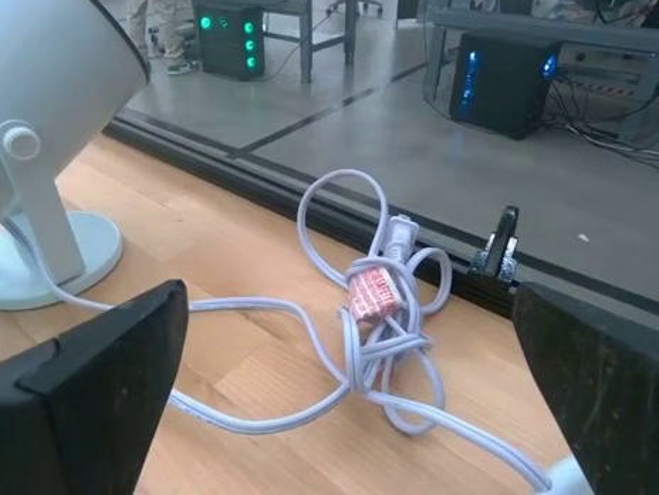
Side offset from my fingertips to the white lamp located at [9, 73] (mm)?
left 166
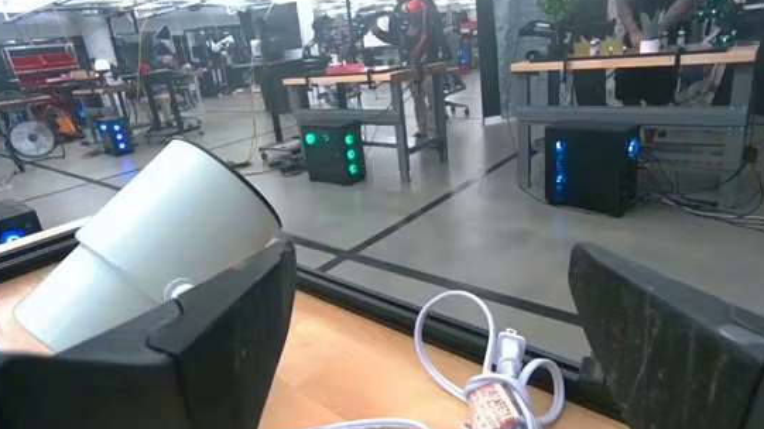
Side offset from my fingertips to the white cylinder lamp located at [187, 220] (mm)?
left 137
